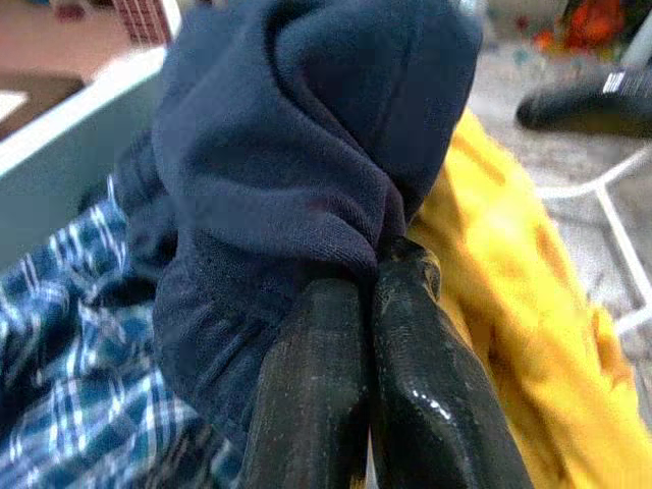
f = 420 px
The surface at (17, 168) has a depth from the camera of 253 millimeters.
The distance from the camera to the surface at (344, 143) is 92 millimeters.
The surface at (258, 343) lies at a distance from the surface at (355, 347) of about 52 millimeters.
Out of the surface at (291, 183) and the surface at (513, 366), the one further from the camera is the surface at (513, 366).
